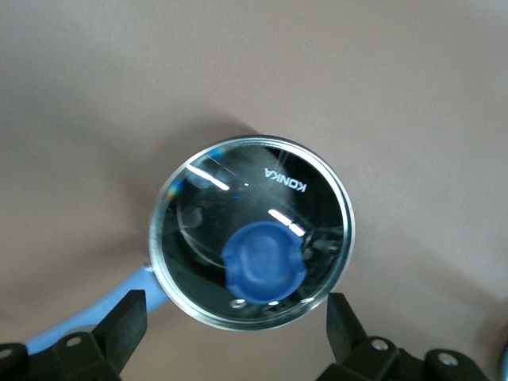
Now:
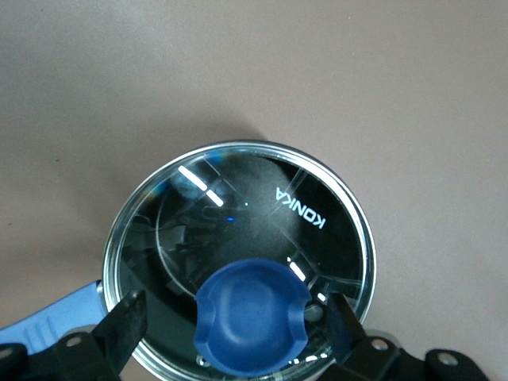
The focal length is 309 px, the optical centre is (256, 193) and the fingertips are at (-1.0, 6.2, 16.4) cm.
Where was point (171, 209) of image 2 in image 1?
[190, 198]
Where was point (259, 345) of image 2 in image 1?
[272, 281]
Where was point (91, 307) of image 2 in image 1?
[147, 283]
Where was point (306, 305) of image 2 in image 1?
[302, 248]
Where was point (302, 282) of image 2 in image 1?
[294, 235]
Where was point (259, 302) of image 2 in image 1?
[267, 251]
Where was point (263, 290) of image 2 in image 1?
[269, 243]
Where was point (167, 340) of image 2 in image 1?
[206, 299]
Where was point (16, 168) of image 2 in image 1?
[58, 190]
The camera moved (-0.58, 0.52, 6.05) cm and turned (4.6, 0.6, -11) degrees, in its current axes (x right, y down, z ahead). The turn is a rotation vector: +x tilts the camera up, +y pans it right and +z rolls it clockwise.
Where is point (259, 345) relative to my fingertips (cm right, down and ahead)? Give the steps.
Match in image 1: (272, 281)
Lens distortion: small
With the camera's turn undone = (272, 281) rotated by (-4.6, -0.6, 11) degrees = (249, 310)
Shift in y = 310 − 345 = -35 px
Pixels from centre = 310 − 193 = 117 px
Depth = (focal length × move down − pixels from centre × move ahead) ÷ shift = (309 × 0.52 − 117 × 6.05) ÷ (-35) = (160.68 − 707.85) ÷ (-35) = -547.17 ÷ (-35) = 15.6 cm
Right of the camera = (x − centre x) × depth ÷ focal length = (259 − 256) × 15.6 ÷ 309 = 0.2 cm
Down from the camera = (y − centre y) × depth ÷ focal length = (345 − 193) × 15.6 ÷ 309 = 7.7 cm
From the fingertips = (right, down, depth) − fingertips = (0.2, 7.7, 15.6) − (-1.0, 6.2, 16.4) = (1.2, 1.5, -0.8) cm
Would closing now pinch that exact spot? maybe
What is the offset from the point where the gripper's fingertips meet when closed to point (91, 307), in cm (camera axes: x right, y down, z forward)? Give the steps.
Match in image 1: (147, 283)
Lens distortion: small
With the camera's turn undone = (147, 283) rotated by (-4.6, -0.6, 11) degrees = (123, 287)
Shift in x = 123 − 91 = 32 px
Pixels from centre = 123 − 256 = -133 px
Depth = (focal length × move right − pixels from centre × move ahead) ÷ shift = (309 × (-0.58) − (-133) × 6.05) ÷ 32 = (-179.22 − (-804.65)) ÷ 32 = 625.43 ÷ 32 = 19.5 cm
Right of the camera = (x − centre x) × depth ÷ focal length = (91 − 256) × 19.5 ÷ 309 = -10.4 cm
Down from the camera = (y − centre y) × depth ÷ focal length = (307 − 193) × 19.5 ÷ 309 = 7.2 cm
From the fingertips = (right, down, depth) − fingertips = (-10.4, 7.2, 19.5) − (-1.0, 6.2, 16.4) = (-9.4, 1.0, 3.1) cm
Would closing now pinch that exact spot? no
